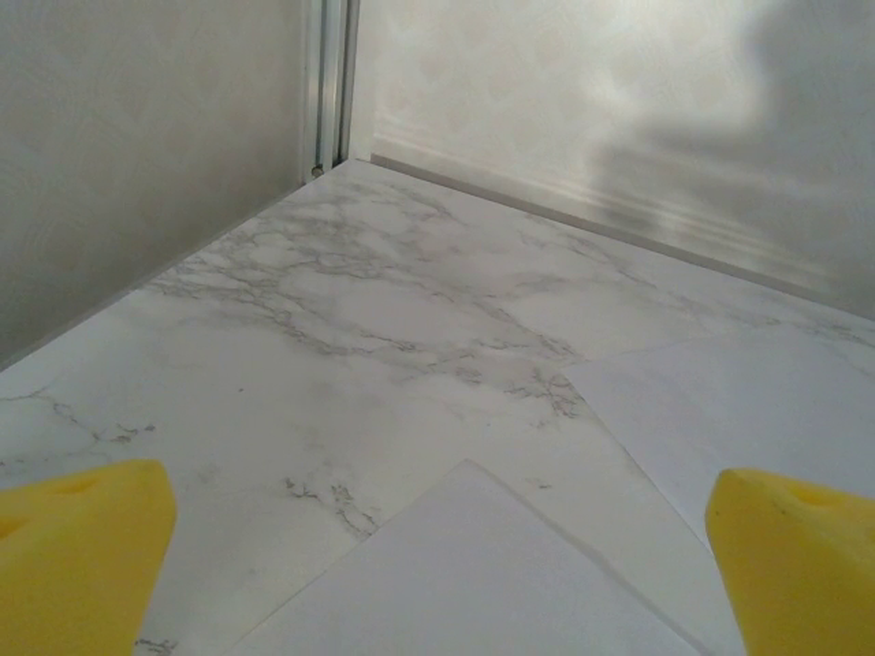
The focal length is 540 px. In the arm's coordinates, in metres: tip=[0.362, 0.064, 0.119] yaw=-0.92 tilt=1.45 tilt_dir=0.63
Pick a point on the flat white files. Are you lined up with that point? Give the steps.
Flat white files: at (492, 582)
Where the gripper would land if lowered vertically: below the image
Offset right in the image ≈ 0.038 m
Offset up in the image ≈ 0.044 m
Image right, in the arm's axes = (cos(yaw), sin(yaw)) = (cos(-0.92), sin(-0.92)) = (0.606, -0.796)
Image up, in the arm's axes = (-sin(yaw), cos(yaw)) = (0.796, 0.606)
Move = offset right × image right + offset up × image up = 0.038 × (0.606, -0.796) + 0.044 × (0.796, 0.606) = (0.058, -0.004) m
Goal = tip + move = (0.362, 0.064) + (0.058, -0.004) = (0.420, 0.060) m
Distance to move = √(0.058² + (-0.004)²) = 0.058 m
Lined up (within 0.02 m)? 0.058 ≥ 0.02, so no
